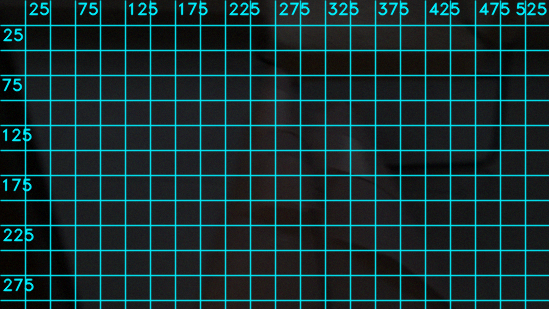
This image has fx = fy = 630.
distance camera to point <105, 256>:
1.6 metres.
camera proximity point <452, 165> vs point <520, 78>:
Point <452, 165>.
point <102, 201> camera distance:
1.7 metres.
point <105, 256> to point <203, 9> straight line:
1.1 metres.
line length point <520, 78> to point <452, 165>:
0.6 metres.
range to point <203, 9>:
2.4 metres.
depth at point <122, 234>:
1.6 metres.
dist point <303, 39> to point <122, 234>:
0.7 metres.
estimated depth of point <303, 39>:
1.6 metres.
